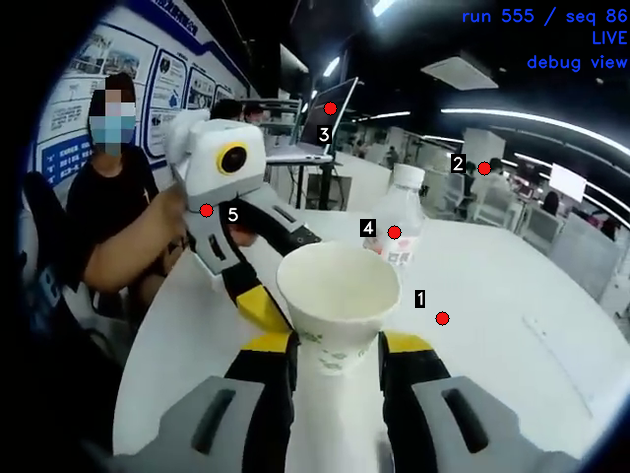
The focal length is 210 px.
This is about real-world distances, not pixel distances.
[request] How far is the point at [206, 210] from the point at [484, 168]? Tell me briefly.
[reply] Straight line: 5.24 m.
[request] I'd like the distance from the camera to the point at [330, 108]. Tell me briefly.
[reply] About 0.53 m from the camera.
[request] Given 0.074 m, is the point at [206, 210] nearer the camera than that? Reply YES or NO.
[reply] NO
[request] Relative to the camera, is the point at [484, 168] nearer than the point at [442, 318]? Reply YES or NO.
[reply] NO
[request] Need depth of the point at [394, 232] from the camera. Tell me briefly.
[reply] 0.20 m from the camera.
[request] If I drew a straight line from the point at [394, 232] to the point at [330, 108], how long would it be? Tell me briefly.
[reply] roughly 0.51 m
